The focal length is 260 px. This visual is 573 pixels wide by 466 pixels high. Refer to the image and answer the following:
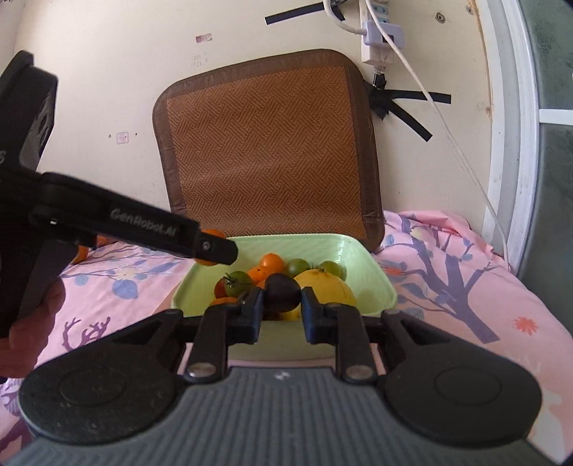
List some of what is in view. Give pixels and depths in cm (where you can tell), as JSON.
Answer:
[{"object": "dark purple tomato", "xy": [282, 291], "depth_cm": 13.1}, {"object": "big yellow fruit", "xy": [328, 287], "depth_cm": 19.5}, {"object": "woven mat", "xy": [265, 151], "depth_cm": 43.6}, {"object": "pink floral cloth", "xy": [466, 287], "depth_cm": 26.0}, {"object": "orange fruit", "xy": [81, 253]}]

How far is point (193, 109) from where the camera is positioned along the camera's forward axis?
42.6 centimetres

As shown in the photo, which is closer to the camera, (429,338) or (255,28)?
(429,338)

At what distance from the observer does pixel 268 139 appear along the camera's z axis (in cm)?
43.1

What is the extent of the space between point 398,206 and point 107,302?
486 millimetres

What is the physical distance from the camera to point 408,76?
0.377m

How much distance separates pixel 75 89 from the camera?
43.9 cm

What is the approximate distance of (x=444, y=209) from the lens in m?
0.446

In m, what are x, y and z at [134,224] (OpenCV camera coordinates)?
(-0.064, -0.002, 0.106)

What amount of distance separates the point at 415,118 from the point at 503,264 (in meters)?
0.299

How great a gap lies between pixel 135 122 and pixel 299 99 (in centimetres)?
33.4

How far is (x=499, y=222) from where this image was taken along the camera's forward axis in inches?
11.37

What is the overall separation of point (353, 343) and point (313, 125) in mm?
399

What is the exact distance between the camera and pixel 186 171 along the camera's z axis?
18.51 inches

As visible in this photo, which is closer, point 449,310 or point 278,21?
point 449,310

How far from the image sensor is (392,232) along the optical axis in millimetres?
410

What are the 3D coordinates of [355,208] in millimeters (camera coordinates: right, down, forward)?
(129, -36, 444)

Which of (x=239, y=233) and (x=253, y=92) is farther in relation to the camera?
(x=239, y=233)
